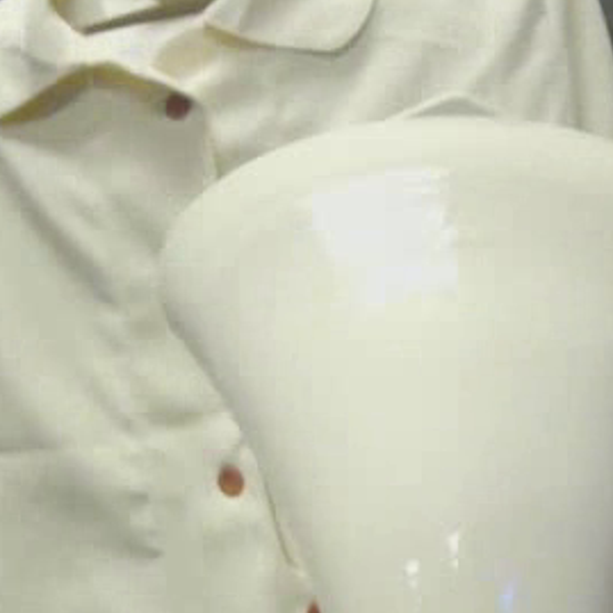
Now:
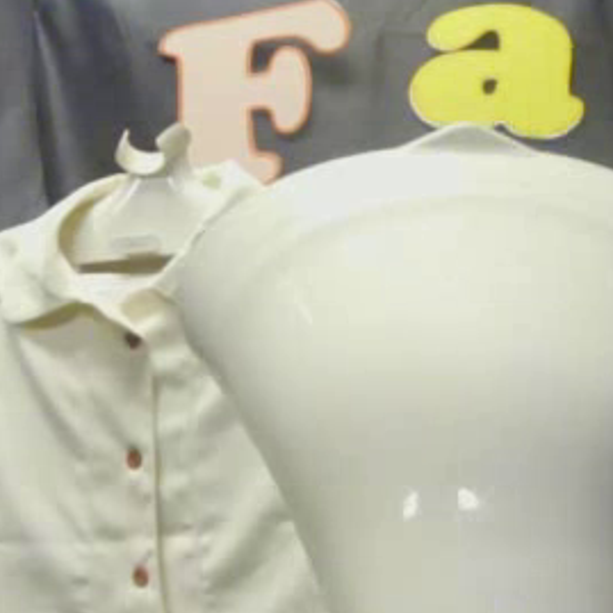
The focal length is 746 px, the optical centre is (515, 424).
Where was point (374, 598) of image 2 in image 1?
moved
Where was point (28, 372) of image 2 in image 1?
[17, 188]
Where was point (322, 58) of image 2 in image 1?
out of view
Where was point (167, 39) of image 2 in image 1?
out of view
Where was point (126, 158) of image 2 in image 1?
out of view
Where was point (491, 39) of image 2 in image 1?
out of view
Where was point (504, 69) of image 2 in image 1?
out of view
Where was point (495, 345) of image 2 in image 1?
moved
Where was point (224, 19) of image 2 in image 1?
out of view
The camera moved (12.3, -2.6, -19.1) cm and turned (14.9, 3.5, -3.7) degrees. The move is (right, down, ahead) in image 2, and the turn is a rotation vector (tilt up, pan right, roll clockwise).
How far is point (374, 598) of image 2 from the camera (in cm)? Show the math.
Match in image 1: it moved, so can't triangulate
Depth ≈ 10.0 cm
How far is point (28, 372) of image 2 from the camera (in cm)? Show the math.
Match in image 1: (17, 188)
Lens distortion: too large to triangulate
Depth ≈ 50.7 cm
